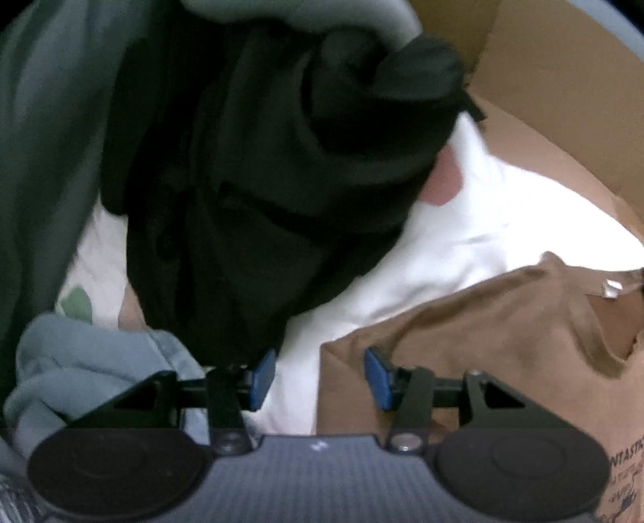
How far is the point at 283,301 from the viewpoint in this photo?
15.6 cm

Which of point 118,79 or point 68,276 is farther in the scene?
point 68,276

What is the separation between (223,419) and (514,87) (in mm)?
476

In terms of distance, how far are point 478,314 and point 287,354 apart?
0.125 metres

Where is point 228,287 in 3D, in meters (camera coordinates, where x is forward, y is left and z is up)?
(0.151, 0.048, -0.001)

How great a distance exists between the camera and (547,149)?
11.36 inches

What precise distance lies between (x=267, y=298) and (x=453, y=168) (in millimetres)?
154

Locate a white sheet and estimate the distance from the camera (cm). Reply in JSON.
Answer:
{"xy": [443, 258], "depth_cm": 18.1}

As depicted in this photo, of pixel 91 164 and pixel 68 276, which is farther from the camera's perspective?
pixel 68 276

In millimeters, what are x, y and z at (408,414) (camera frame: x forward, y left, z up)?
(69, -23, -33)

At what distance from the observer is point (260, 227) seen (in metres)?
0.144

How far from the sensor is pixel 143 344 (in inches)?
6.24

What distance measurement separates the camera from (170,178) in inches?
5.74

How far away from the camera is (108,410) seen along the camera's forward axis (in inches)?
2.43

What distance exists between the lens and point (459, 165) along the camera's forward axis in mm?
185

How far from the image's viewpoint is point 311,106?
12.3cm

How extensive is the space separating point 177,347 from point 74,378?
0.262 feet

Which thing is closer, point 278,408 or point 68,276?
point 278,408

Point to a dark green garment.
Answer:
(48, 161)
